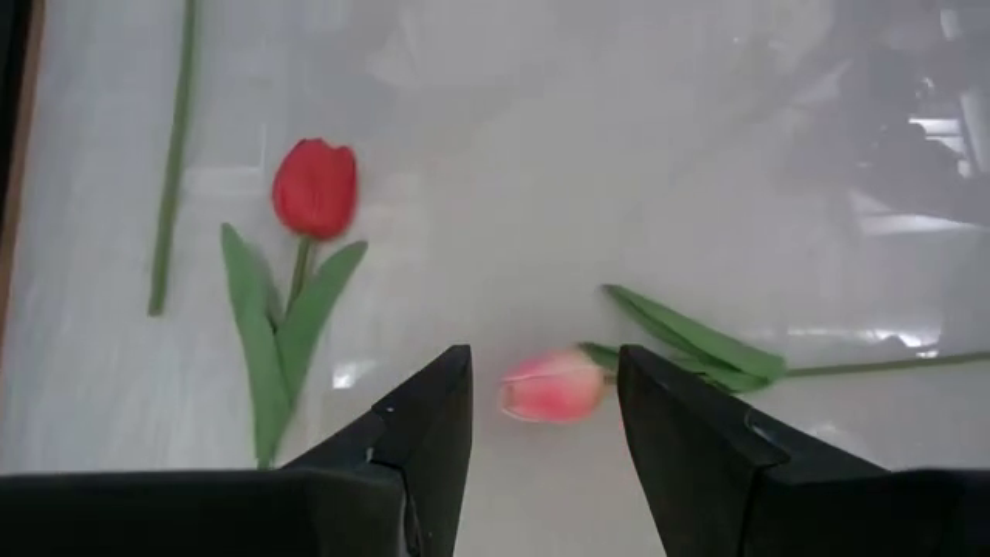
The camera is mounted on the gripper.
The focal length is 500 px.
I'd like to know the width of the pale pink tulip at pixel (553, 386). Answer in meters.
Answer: That'd be about 0.030 m.
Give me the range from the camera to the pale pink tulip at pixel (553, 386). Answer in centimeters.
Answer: I'd estimate 21.3 cm.
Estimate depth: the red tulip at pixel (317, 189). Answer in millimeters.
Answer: About 223 mm.
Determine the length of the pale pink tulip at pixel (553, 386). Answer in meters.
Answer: 0.046 m end to end.
